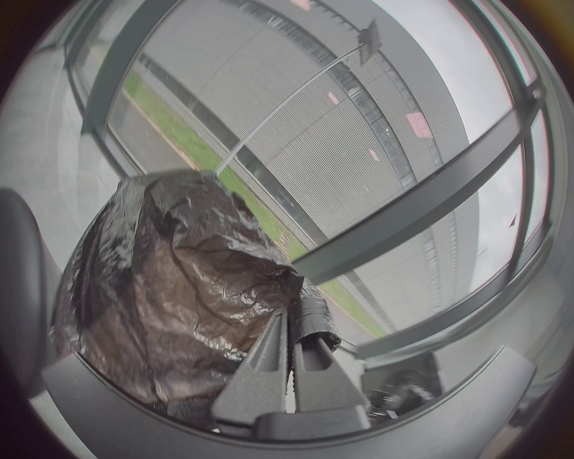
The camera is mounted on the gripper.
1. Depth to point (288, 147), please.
Maybe 54.0 centimetres.
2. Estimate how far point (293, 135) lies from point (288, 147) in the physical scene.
About 4.8 centimetres.
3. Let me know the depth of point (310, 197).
68.8 centimetres from the camera.
